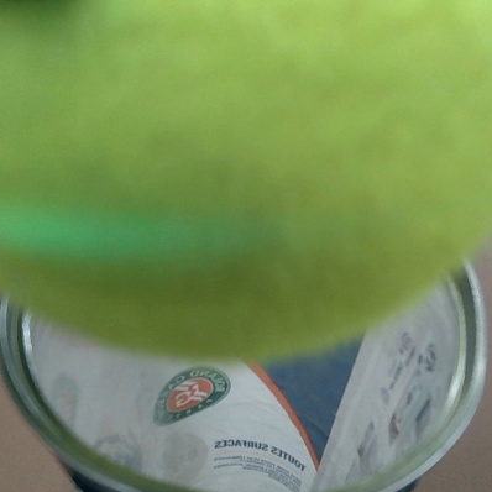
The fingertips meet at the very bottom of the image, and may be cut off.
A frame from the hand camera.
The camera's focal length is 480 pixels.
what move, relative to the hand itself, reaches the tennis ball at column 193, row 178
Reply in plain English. It needs 3 millimetres left, 89 millimetres up and 81 millimetres back.
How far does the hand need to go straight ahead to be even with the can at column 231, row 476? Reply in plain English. Close to 14 millimetres.
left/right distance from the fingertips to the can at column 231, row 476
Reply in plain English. Approximately 8 millimetres left.
